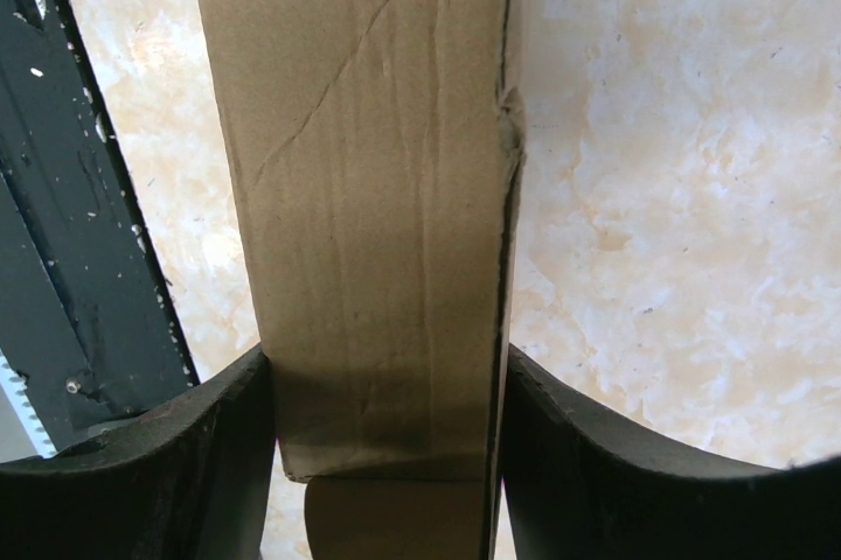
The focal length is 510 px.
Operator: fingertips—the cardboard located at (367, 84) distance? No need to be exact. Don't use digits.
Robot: three inches
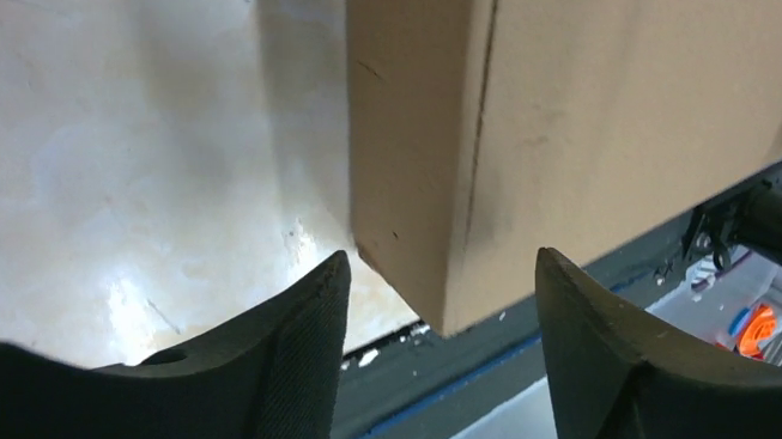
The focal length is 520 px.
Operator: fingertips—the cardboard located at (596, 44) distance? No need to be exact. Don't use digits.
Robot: three inches
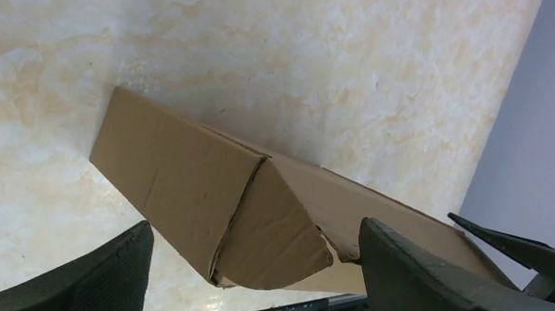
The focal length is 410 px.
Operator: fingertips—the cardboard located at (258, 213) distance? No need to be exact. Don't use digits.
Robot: one inch
